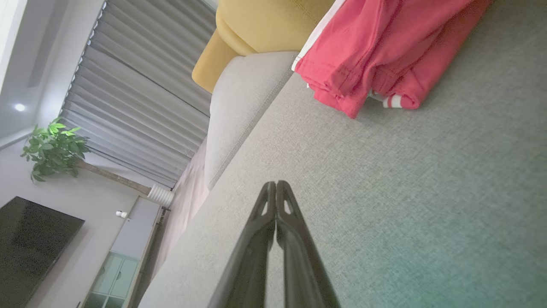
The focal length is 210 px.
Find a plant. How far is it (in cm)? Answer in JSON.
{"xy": [53, 147], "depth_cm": 272.1}
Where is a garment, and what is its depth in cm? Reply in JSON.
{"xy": [384, 47], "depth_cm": 14.2}
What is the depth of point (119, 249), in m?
2.244
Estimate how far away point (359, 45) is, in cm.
15.1
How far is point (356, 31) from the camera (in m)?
0.160
